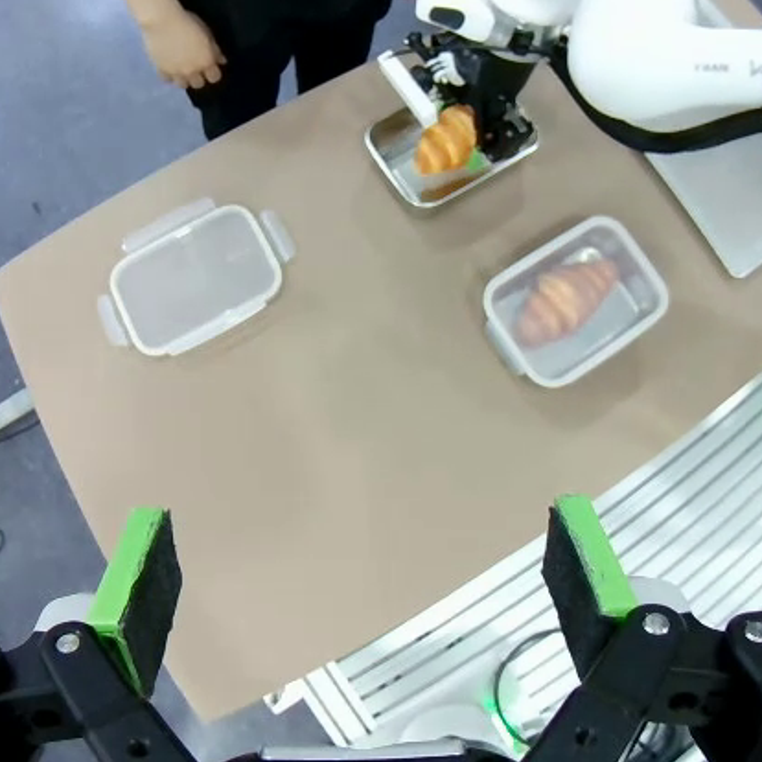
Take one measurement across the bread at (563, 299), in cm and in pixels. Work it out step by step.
Actual size ≈ 7.1 cm
Opposite edges: (540, 276), (586, 322)
Size in pixels = √((586 - 540)² + (322 - 276)²) = 65 px
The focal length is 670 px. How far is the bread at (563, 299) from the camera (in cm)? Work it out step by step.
Distance from the camera = focal length · actual size / size in pixels = 670 · 7.1 / 65 = 73.2 cm
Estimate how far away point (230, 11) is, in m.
0.781
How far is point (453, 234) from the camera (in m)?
0.762
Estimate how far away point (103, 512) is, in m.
0.688
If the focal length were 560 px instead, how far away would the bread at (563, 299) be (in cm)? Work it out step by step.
Distance from the camera = focal length · actual size / size in pixels = 560 · 7.1 / 65 = 61.2 cm
